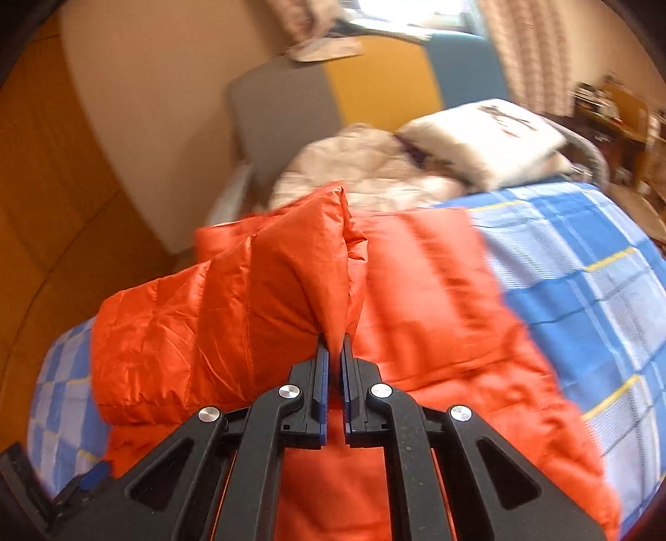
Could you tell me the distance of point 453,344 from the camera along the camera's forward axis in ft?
0.59

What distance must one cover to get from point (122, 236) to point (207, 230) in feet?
4.08

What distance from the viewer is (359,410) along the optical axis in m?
0.07

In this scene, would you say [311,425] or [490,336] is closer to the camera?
[311,425]

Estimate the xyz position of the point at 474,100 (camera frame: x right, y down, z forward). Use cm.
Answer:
(55.5, -69.9, 72.0)

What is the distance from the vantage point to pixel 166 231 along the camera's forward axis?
139.2 centimetres

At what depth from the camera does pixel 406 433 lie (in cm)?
5.8

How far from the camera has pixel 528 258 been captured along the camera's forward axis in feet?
0.84

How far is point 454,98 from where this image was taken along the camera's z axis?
0.72 metres

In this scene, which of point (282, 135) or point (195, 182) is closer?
point (282, 135)

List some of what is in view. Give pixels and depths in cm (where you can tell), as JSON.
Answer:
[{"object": "white pillow", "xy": [487, 133], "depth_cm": 50.8}, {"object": "sleeve", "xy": [270, 283]}, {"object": "pale quilted garment", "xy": [366, 166], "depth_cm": 71.0}]

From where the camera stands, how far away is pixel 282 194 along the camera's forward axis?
0.66 m

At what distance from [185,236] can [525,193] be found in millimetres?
1693

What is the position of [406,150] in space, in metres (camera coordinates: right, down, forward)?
(0.233, -0.406, 0.726)

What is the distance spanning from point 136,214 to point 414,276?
164.0 centimetres

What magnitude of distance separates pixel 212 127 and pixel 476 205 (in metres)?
1.21

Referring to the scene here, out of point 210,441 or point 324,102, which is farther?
point 324,102

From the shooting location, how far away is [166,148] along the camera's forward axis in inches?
40.25
